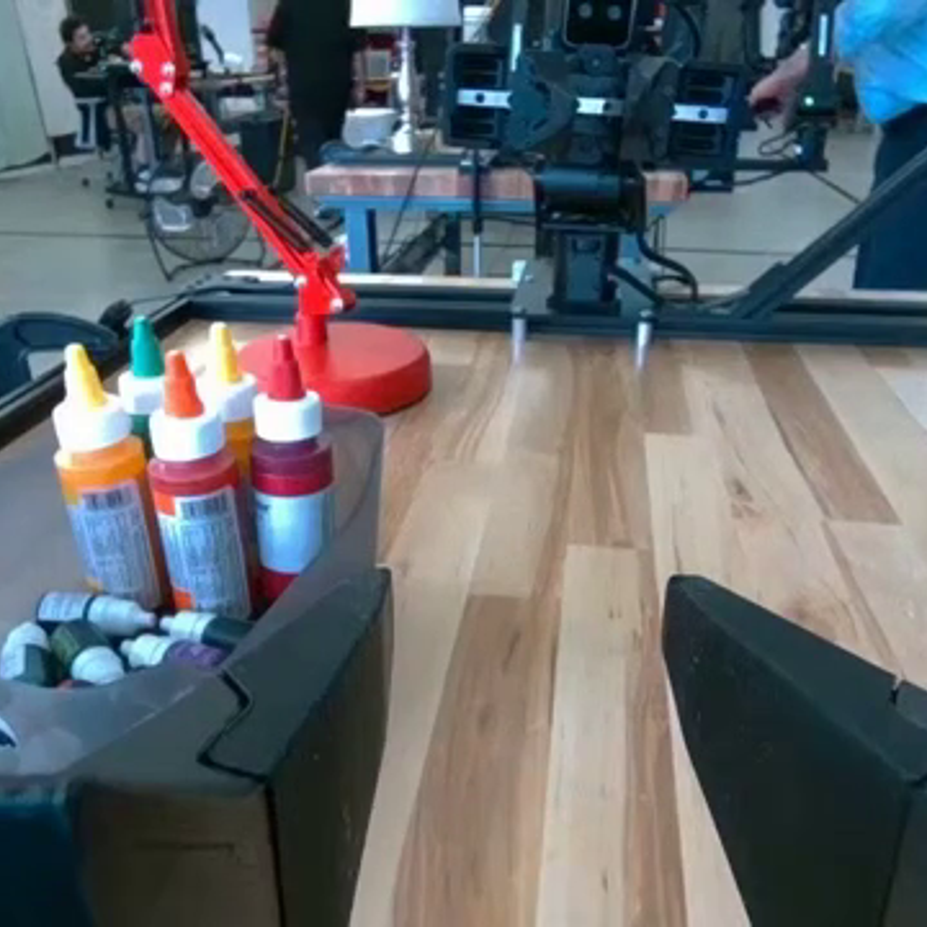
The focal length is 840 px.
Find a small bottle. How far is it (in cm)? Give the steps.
Position in the image: (99, 449)
Endpoints: (72, 346), (135, 600)
Apparent span = sqrt((135 - 72)^2 + (600 - 346)^2) = 262 px
Actual span ≈ 11.2 cm
Distance = focal length * actual span / apparent span = 840 * 11.2 / 262 = 35.9 cm
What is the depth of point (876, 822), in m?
0.06
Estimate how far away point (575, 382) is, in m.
0.62
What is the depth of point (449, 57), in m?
0.53
